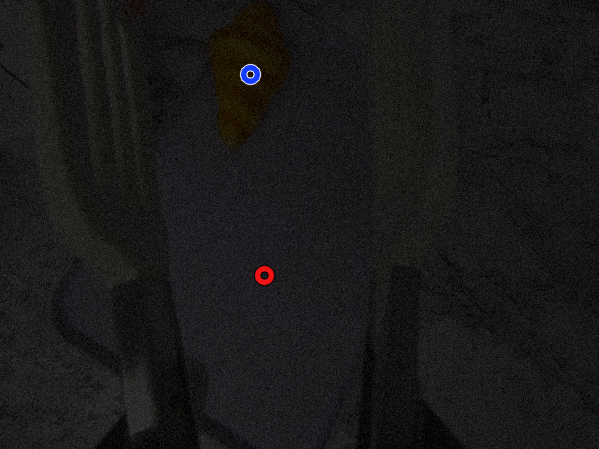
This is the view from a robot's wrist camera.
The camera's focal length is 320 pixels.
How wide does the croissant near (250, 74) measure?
0.074 meters
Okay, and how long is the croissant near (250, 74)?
0.114 meters
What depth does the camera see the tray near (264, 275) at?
0.299 meters
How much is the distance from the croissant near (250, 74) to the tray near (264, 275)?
0.177 meters
